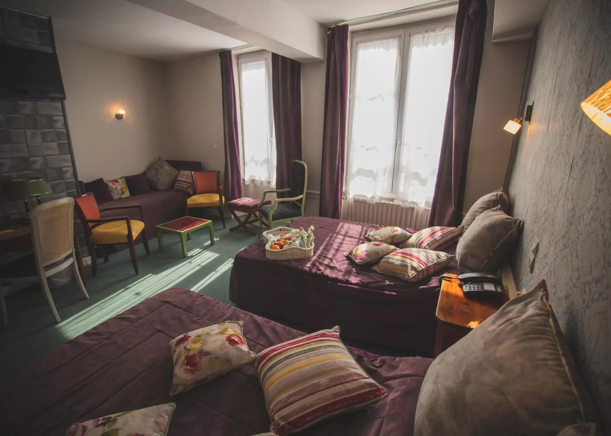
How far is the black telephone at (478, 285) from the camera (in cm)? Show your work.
Opposite edges: (461, 286), (503, 286)
Actual span across the line of sight ≈ 22.6 cm
Apparent span = 503 - 461 = 42 px
Focal length ≈ 300 px
Depth = focal length · actual span / apparent span = 300 · 22.6 / 42 = 161.4 cm
